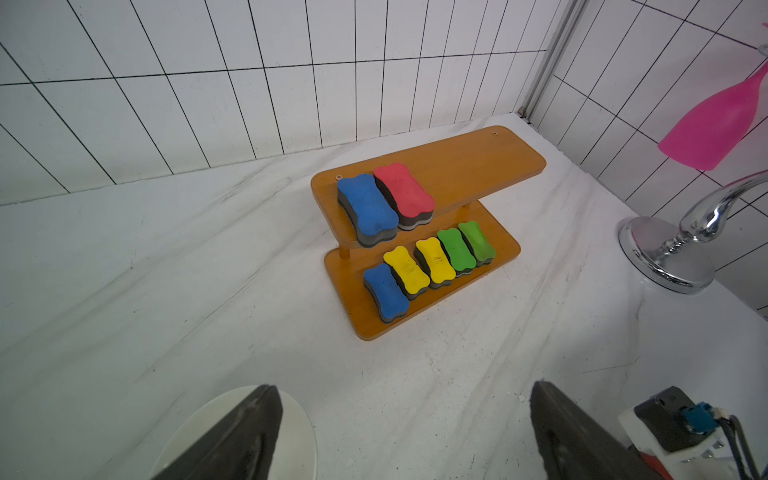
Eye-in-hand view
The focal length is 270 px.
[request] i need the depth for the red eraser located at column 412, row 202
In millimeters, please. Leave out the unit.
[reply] 248
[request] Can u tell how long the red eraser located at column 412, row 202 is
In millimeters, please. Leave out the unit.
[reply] 68
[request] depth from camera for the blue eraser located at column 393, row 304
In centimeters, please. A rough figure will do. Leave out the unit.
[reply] 33
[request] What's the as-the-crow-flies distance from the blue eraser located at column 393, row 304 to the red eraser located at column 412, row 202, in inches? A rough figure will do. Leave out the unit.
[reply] 5
